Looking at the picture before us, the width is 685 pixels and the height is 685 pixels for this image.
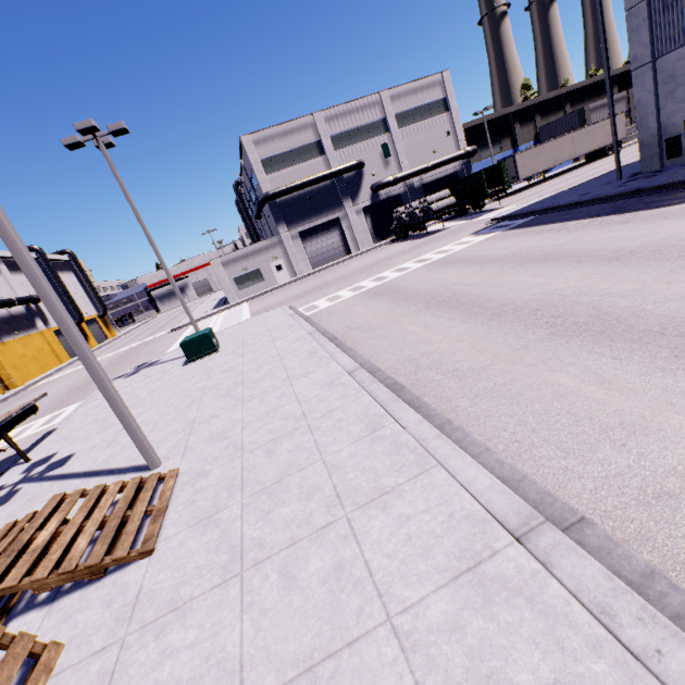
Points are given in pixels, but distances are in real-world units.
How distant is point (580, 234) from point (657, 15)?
1260 cm

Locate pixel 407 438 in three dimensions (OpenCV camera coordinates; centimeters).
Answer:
(90, 134, 484)

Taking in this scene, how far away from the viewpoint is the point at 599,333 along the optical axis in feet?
19.8

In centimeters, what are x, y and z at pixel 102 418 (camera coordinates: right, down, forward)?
(-835, 263, 1217)

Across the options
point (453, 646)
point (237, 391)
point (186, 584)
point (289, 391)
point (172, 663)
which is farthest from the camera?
point (237, 391)

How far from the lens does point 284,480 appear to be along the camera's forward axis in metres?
4.99

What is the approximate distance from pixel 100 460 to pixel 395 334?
26.6 feet

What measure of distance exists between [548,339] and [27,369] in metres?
53.3

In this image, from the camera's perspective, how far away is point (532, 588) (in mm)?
2609

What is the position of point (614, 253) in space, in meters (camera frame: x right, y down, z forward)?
(7.41, -2.42, 9.43)

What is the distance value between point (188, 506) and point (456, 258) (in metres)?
15.6

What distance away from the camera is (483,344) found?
23.9ft

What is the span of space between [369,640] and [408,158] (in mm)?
45147

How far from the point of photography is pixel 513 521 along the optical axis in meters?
3.13

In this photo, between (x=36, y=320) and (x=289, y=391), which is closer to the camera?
(x=289, y=391)

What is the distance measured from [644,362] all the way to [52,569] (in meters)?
8.30

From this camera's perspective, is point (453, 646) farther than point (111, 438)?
No

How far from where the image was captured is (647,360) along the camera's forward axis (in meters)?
4.93

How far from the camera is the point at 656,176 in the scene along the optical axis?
16205 mm

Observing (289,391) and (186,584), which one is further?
(289,391)

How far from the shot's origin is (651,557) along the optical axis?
9.01 feet

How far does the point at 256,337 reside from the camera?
15.4 metres

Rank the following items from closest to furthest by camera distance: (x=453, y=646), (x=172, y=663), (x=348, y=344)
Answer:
(x=453, y=646)
(x=172, y=663)
(x=348, y=344)
